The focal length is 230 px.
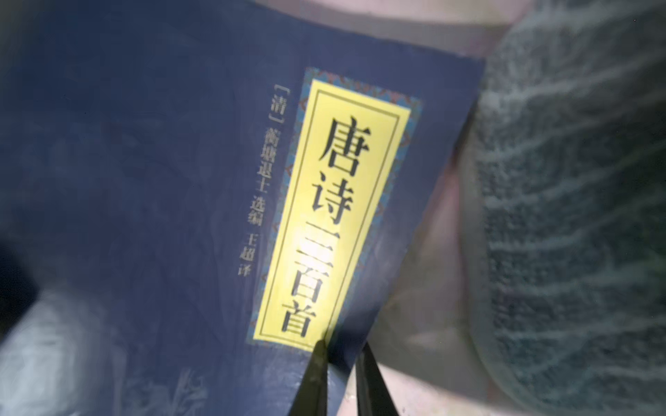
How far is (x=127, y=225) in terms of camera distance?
75 millimetres

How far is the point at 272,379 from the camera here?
0.10 metres

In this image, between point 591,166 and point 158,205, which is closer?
point 591,166

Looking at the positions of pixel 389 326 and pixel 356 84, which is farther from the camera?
pixel 389 326

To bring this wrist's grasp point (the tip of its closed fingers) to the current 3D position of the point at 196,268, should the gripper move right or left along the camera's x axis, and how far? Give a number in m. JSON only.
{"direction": "left", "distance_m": 0.049}

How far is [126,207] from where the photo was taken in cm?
7.3

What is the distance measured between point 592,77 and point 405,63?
0.04 m

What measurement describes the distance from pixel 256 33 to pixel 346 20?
0.079 feet

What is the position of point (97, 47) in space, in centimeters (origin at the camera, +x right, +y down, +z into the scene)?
(-6.1, -4.0, 6.0)

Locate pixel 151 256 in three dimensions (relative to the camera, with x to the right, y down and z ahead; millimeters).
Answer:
(-62, 14, 80)

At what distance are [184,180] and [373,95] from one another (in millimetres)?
61

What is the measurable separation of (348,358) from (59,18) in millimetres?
128

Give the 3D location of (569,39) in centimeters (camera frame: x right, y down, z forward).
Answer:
(5.0, -3.4, 5.0)

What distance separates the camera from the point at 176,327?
0.09m

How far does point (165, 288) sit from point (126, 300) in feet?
0.05

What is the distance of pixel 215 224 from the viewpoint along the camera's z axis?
78 millimetres

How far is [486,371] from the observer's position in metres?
0.08

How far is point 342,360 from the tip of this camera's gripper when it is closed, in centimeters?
0.6

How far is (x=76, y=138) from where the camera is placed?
6.6 centimetres

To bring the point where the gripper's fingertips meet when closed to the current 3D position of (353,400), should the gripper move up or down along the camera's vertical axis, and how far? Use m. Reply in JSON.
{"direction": "down", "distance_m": 0.025}

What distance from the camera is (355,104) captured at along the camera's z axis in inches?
2.48

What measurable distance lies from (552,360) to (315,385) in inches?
2.80

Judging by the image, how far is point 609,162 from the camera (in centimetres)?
5.2

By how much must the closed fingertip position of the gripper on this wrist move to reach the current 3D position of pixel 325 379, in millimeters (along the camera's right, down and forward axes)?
(-3, 1, -18)
